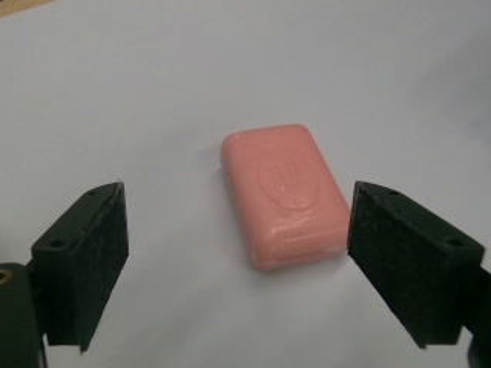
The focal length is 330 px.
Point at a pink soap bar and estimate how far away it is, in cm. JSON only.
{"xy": [290, 203], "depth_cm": 16.2}
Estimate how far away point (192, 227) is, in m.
0.18
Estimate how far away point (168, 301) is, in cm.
16.1
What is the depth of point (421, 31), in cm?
29.8
